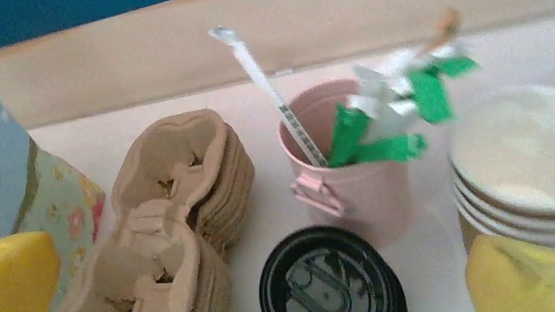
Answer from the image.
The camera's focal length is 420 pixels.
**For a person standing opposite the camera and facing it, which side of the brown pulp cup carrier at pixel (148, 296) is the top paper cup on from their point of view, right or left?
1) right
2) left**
2)

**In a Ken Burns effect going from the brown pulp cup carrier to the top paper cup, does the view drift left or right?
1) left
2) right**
2)

